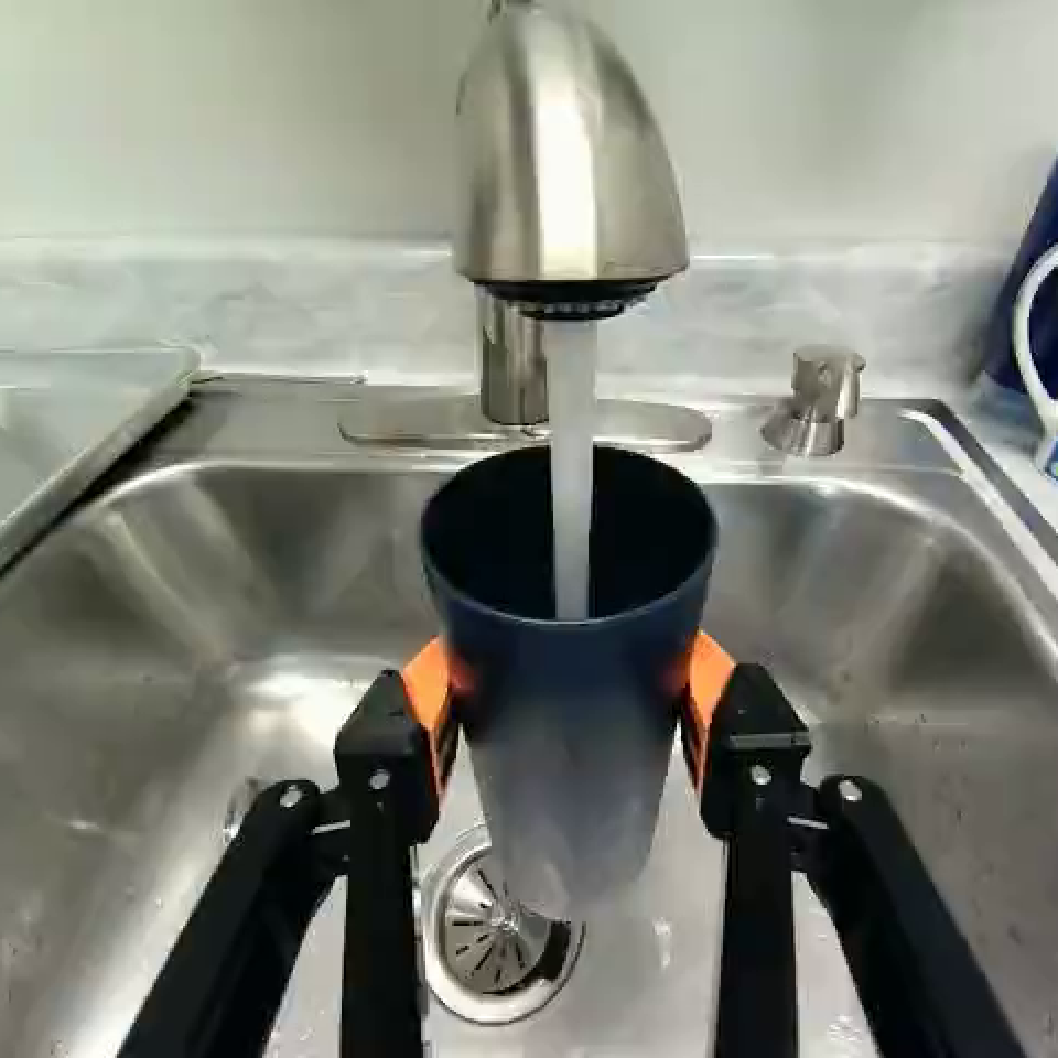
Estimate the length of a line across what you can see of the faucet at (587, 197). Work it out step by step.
Physical size: about 4.5 cm
Opposite edges: (458, 222), (672, 182)
Size in the image = sqrt((672 - 458)^2 + (222 - 182)^2) = 218 px
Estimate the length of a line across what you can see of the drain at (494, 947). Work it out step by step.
Physical size: about 10.9 cm
Opposite edges: (427, 878), (547, 1001)
Size in the image = sqrt((547 - 427)^2 + (1001 - 878)^2) = 172 px
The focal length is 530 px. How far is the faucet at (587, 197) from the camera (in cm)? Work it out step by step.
Depth = focal length * physical size / size in the image = 530 * 4.5 / 218 = 10.9 cm
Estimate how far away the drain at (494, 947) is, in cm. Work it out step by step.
Depth = focal length * physical size / size in the image = 530 * 10.9 / 172 = 33.6 cm
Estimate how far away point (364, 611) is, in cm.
42.8
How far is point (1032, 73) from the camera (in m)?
0.31
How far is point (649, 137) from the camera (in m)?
0.11
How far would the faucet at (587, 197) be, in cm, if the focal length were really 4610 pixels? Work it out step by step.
Depth = focal length * physical size / size in the image = 4610 * 4.5 / 218 = 95.2 cm
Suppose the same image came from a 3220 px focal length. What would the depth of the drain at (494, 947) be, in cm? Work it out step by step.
Depth = focal length * physical size / size in the image = 3220 * 10.9 / 172 = 204.1 cm
